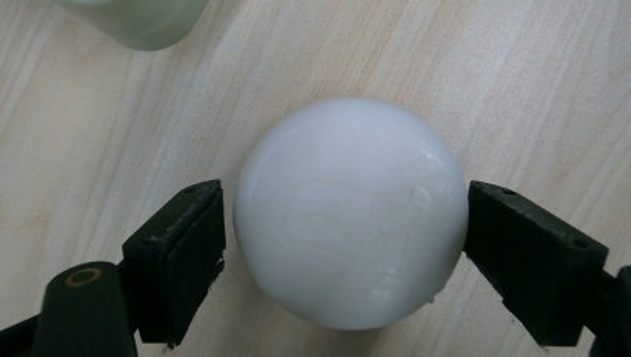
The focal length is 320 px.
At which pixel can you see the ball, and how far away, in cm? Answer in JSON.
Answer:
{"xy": [350, 216], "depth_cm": 7.4}

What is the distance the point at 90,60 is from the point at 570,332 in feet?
0.538

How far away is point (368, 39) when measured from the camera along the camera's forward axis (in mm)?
116

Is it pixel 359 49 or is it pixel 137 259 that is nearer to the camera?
pixel 137 259

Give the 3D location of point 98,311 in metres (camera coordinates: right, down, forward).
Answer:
(-0.036, 0.022, 0.053)

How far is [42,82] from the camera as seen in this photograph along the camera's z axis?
4.69 inches

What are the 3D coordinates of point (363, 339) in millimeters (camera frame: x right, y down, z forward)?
(18, 62, 123)

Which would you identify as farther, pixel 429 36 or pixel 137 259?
pixel 429 36

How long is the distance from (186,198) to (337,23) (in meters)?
0.081

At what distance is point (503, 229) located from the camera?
7.8 centimetres

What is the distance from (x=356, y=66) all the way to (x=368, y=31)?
0.013 metres

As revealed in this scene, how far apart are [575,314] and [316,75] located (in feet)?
0.324

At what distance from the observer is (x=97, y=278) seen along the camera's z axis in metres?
0.061

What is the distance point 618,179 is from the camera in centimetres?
11.8

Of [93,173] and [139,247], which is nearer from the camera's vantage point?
[139,247]

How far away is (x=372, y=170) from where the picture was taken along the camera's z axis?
7.4 cm

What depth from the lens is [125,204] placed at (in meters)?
0.121

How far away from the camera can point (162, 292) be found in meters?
0.064
